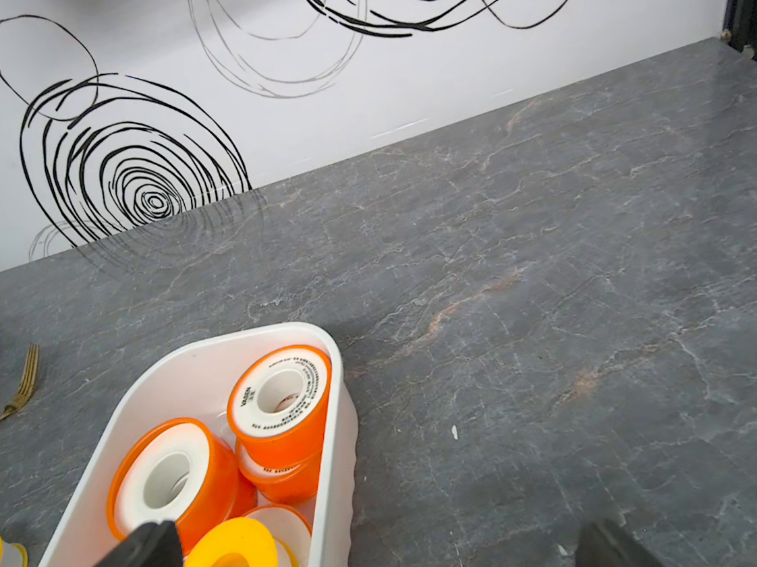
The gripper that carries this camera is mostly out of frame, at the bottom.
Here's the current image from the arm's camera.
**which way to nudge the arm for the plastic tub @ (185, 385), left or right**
left

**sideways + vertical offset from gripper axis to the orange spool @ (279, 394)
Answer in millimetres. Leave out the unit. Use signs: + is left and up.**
(64, -101)

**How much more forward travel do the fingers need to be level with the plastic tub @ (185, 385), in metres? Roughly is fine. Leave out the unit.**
0.20

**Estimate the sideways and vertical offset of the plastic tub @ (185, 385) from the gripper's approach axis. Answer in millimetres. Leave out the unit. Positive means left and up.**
(141, -120)

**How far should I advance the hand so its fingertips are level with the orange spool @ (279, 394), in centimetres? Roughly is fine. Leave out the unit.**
17

